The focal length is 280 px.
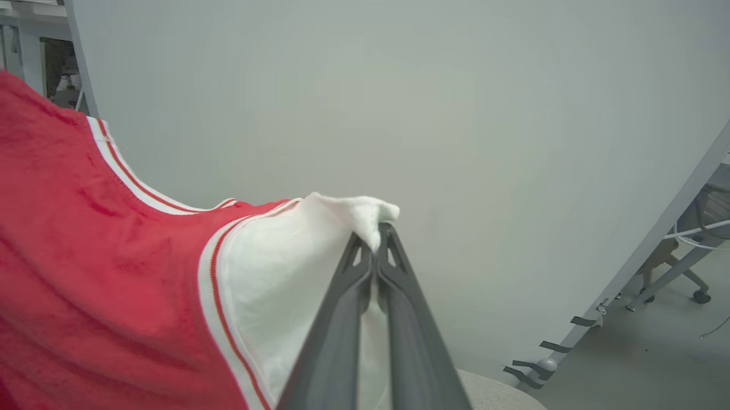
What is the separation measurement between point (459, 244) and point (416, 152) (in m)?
0.210

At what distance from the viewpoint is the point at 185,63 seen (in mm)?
528

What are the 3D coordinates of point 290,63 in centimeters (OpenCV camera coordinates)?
(-12.7, -24.3, 48.2)

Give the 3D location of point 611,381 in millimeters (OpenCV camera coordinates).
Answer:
(882, 636, 950)

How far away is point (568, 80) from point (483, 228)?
279mm

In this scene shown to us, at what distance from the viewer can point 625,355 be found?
1.062 m

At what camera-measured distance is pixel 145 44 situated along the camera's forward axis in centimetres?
52.9

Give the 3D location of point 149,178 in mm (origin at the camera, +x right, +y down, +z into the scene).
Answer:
(-535, -62, 687)

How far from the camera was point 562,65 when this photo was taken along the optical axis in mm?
360

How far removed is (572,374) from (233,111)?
1.332m

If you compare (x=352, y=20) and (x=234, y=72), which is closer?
(x=352, y=20)

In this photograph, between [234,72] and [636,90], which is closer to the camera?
[636,90]

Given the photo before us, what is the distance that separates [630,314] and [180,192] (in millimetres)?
1890

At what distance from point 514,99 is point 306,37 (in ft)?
1.110

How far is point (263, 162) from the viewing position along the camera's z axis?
1.928 feet

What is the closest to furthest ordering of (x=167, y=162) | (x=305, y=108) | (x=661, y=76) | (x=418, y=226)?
(x=661, y=76) → (x=305, y=108) → (x=418, y=226) → (x=167, y=162)

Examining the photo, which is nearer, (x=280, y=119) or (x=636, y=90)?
(x=636, y=90)

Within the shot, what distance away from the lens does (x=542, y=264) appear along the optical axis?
495mm

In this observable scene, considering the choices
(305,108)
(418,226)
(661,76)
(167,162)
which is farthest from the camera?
(167,162)

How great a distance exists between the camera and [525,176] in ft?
1.511

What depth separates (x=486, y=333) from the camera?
584 millimetres

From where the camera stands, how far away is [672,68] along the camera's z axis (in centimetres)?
32.3

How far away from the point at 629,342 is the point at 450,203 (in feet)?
4.127
